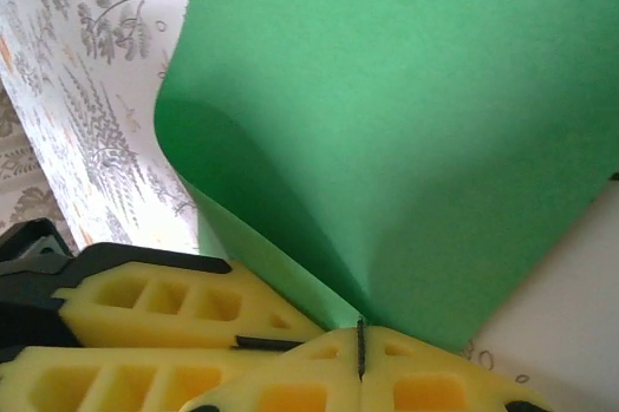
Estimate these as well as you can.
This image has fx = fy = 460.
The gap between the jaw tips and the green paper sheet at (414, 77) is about 5.7 cm.
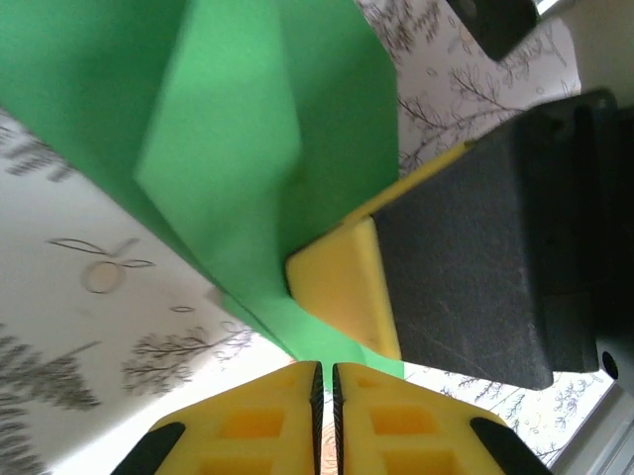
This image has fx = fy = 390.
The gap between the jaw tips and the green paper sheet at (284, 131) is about 6.8 cm.
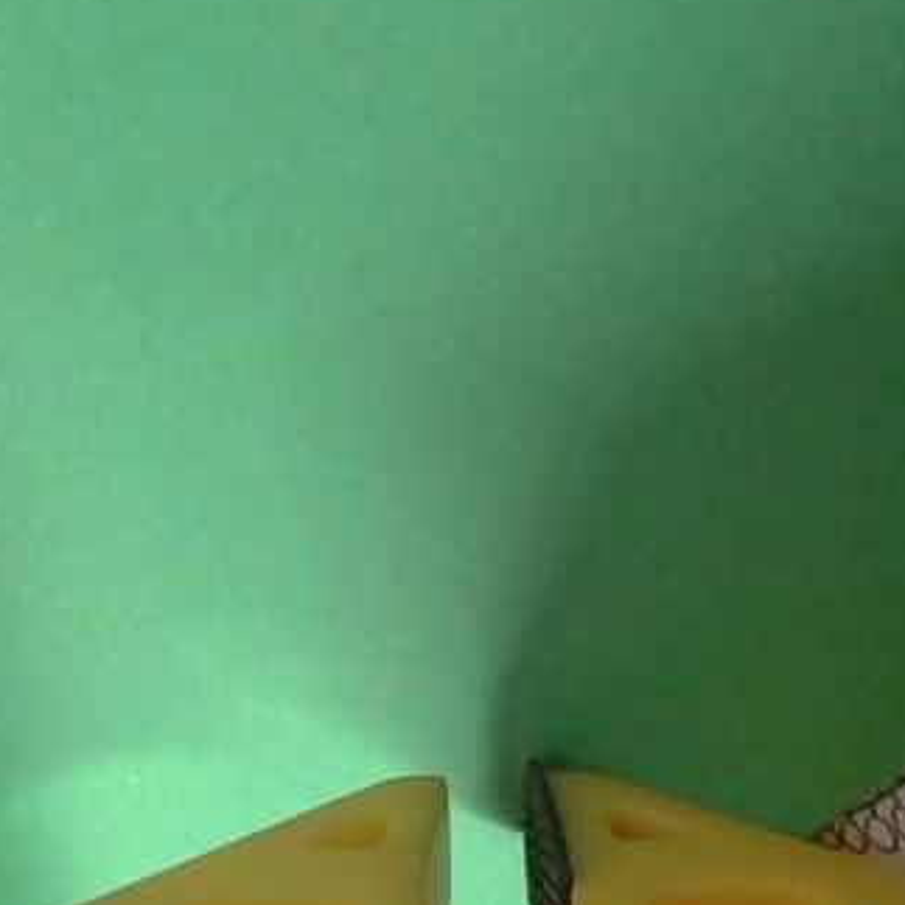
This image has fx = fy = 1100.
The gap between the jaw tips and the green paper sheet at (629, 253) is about 5.2 cm.
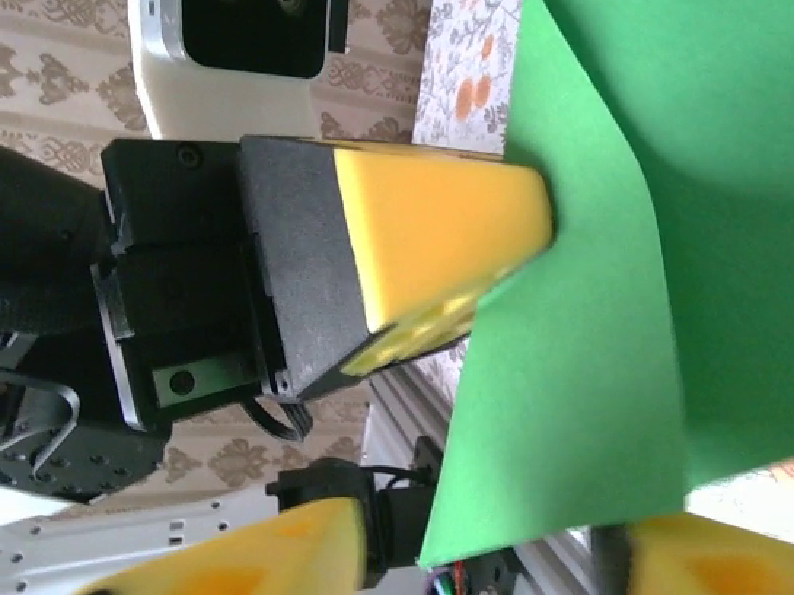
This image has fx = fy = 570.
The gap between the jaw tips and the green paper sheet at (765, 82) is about 8.2 cm.
